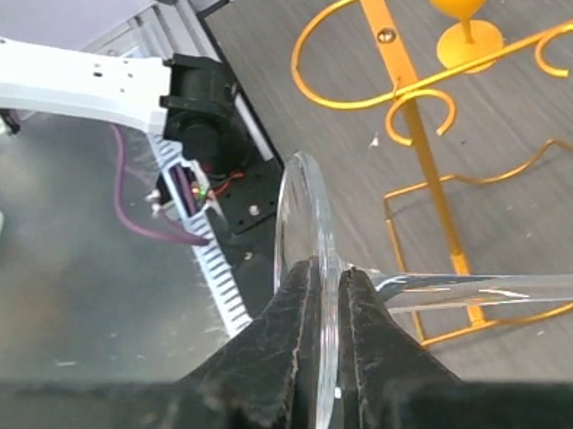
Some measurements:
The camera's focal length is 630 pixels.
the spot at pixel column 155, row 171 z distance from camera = 31 inches
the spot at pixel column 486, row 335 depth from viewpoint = 22 inches
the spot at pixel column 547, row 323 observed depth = 21 inches
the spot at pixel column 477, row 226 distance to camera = 24 inches
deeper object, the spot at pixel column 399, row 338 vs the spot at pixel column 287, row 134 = the spot at pixel column 287, row 134
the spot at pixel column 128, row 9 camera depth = 36 inches
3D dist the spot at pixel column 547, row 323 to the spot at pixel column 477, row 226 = 5 inches
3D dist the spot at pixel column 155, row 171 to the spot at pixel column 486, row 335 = 17 inches
